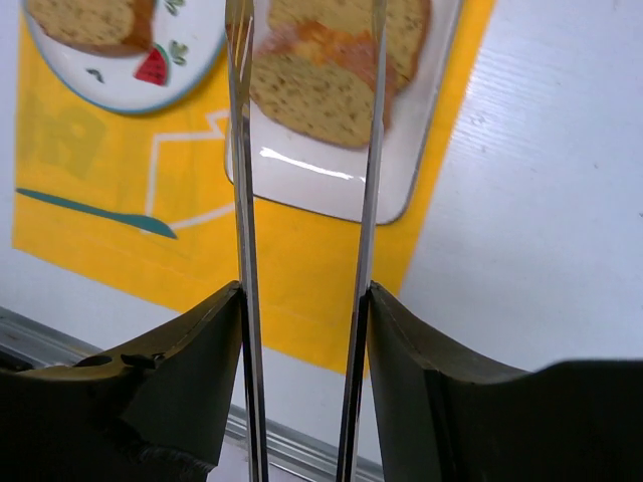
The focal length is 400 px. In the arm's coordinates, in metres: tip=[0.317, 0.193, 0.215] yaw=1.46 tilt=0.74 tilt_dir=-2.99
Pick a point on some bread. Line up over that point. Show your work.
Bread: at (316, 95)
Spot straight below the gripper: (368, 226)
Offset right in the picture ≈ -0.034 m
Offset up in the picture ≈ 0.100 m
Picture right, in the arm's axes = (cos(yaw), sin(yaw)) = (cos(1.46), sin(1.46)) = (0.111, 0.994)
Picture up, in the arm's axes = (-sin(yaw), cos(yaw)) = (-0.994, 0.111)
Move = offset right × picture right + offset up × picture up = -0.034 × (0.111, 0.994) + 0.100 × (-0.994, 0.111) = (-0.103, -0.023) m
Goal = tip + move = (0.317, 0.193) + (-0.103, -0.023) = (0.214, 0.170) m
Distance to move = √((-0.103)² + (-0.023)²) = 0.106 m
Lined up before moving (within 0.02 m)? 0.106 ≥ 0.02, so no
